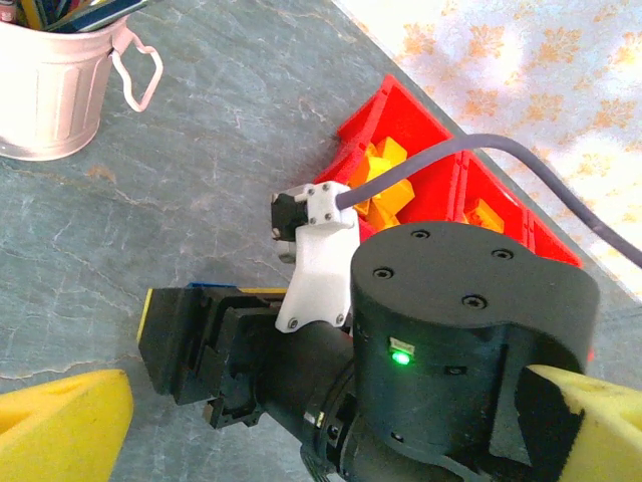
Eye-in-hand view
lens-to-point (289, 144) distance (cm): 40.2
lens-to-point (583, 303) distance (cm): 9.9
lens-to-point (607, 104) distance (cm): 57.4
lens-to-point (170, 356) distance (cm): 19.6
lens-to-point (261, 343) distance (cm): 18.9
